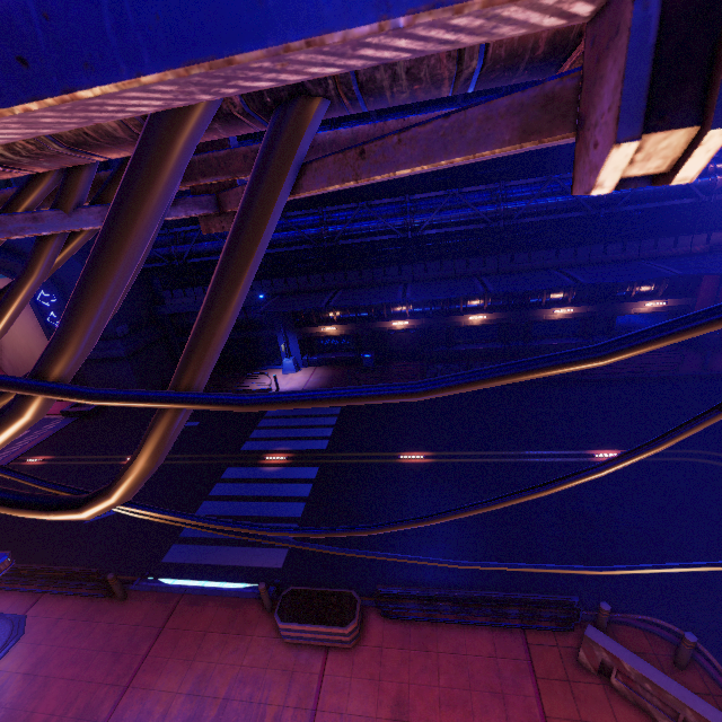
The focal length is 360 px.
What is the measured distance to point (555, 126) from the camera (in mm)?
874

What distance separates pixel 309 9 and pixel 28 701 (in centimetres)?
1517

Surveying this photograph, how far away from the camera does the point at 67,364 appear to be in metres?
2.08

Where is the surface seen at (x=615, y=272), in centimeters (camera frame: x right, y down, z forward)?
(1304, -454, 1850)

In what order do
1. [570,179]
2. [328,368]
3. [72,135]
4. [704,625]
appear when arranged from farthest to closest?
[328,368] > [570,179] > [704,625] > [72,135]

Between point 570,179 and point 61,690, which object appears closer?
point 61,690

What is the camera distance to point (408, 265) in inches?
899

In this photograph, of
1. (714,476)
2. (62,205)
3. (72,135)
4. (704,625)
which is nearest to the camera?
(72,135)

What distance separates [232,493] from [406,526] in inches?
585

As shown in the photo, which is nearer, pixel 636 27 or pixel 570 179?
pixel 636 27

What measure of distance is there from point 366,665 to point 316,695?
131 centimetres

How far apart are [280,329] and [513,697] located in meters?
22.2

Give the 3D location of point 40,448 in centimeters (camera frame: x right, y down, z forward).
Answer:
(-1889, 515, 2125)

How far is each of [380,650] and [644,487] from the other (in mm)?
10905

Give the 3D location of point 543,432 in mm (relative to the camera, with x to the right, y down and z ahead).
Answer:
(8438, 3318, 16719)

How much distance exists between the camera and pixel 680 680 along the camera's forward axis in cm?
797

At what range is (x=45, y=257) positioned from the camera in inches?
95.0

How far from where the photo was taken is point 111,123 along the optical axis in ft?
5.38

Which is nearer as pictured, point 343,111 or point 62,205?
point 343,111

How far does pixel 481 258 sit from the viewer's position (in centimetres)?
2205

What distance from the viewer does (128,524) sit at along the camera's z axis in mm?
14742

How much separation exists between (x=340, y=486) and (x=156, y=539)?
725 cm

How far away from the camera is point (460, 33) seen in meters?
0.73
